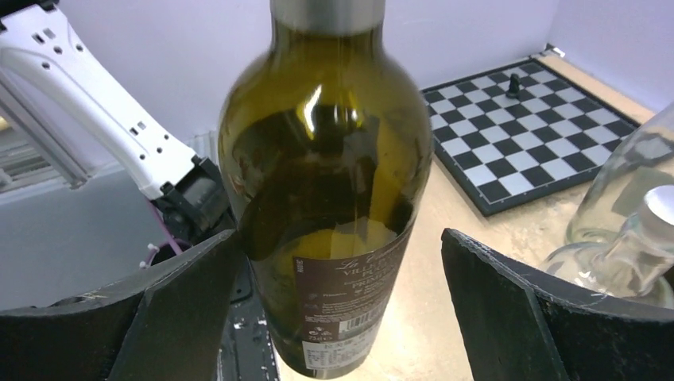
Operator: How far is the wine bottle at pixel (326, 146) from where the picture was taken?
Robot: 0.089 m
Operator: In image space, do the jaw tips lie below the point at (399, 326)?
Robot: no
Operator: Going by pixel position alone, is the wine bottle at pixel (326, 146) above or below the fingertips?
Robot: above
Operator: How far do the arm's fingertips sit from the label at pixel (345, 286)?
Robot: 0.029 m
